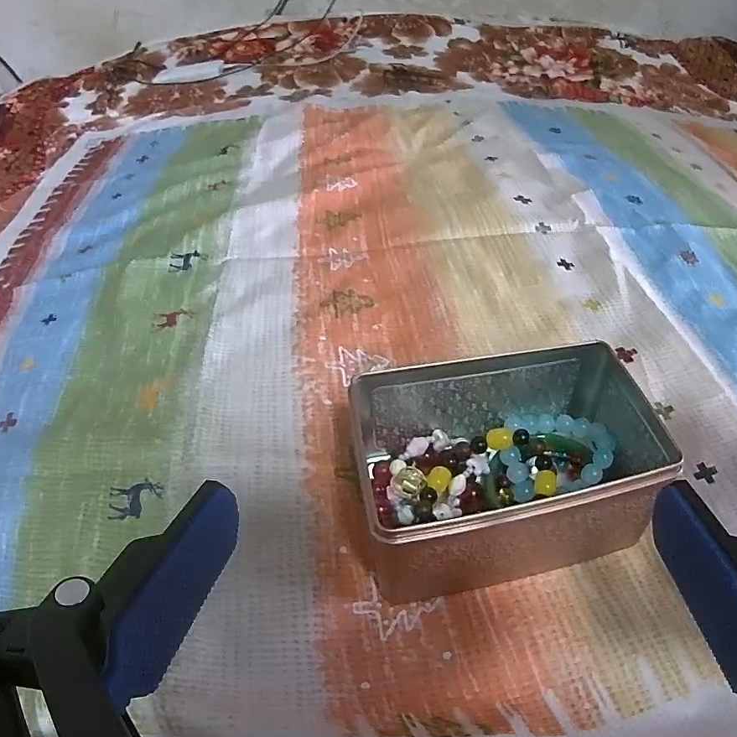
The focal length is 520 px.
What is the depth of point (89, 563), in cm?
21.0
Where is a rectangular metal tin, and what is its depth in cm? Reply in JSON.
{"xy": [510, 537], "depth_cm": 20.3}
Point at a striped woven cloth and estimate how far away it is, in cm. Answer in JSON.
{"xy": [99, 328], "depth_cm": 35.0}
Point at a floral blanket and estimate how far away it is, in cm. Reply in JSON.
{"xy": [519, 59], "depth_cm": 92.5}
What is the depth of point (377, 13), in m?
0.96
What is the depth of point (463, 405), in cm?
28.0
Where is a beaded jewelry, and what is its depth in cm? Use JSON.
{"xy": [485, 462], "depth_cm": 27.7}
